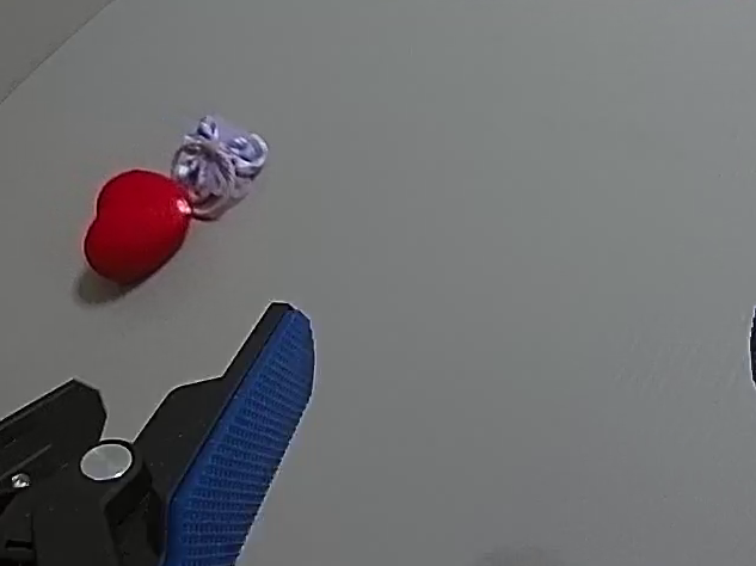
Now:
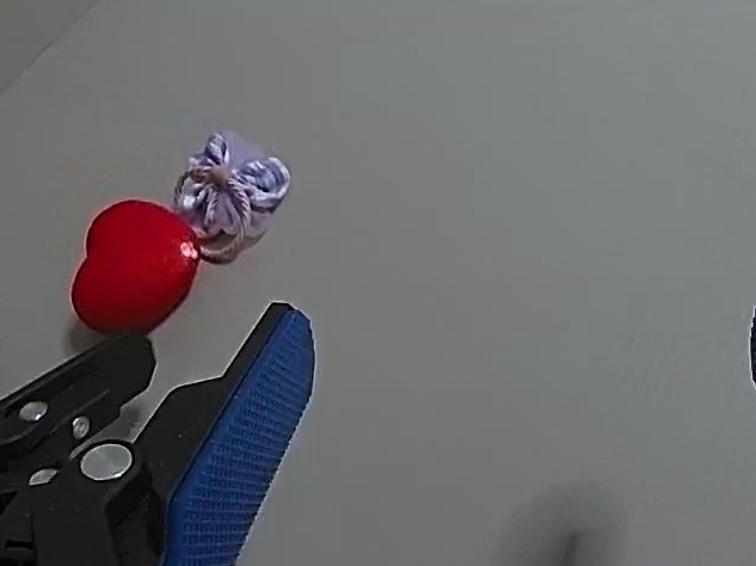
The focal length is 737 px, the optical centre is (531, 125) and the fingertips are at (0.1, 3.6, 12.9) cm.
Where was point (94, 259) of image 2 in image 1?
[104, 216]
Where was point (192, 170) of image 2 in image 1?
[186, 144]
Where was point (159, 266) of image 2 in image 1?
[159, 220]
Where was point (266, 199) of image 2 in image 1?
[247, 167]
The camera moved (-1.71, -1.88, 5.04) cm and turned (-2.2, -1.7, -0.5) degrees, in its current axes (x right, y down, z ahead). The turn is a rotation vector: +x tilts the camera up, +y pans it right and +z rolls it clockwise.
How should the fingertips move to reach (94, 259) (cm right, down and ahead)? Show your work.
Match in image 1: (104, 216)
Lens distortion: too large to triangulate
Depth ~ 20.3 cm
Right of the camera ~ -14.0 cm
Down from the camera ~ 4.3 cm
From the fingertips = (right, down, depth) - fingertips = (-14.0, 4.3, 20.3) - (0.1, 3.6, 12.9) = (-14.1, 0.7, 7.4) cm
Would the fingertips close on that exact spot? no
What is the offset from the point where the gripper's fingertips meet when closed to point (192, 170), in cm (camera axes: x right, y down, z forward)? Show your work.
Match in image 1: (186, 144)
Lens distortion: noticeable, but triangulation still works here
Without the rotation = (186, 144) rotated by (2.2, 1.7, 0.5) degrees = (212, 113)
Parallax in y = 113 - 170 = -57 px
Pixels from centre = 113 - 125 = -12 px
Depth = (focal length * move down - pixels from centre * move ahead) / parallax = (737 * (-1.88) - (-12) * 5.04) / (-57) = (-1385.56 - (-60.48)) / (-57) = -1325.08 / (-57) = 23.2 cm
Right of the camera ~ -11.6 cm
Down from the camera ~ 1.5 cm
From the fingertips = (right, down, depth) - fingertips = (-11.6, 1.5, 23.2) - (0.1, 3.6, 12.9) = (-11.7, -2.1, 10.3) cm
Would the fingertips close on that exact spot? no
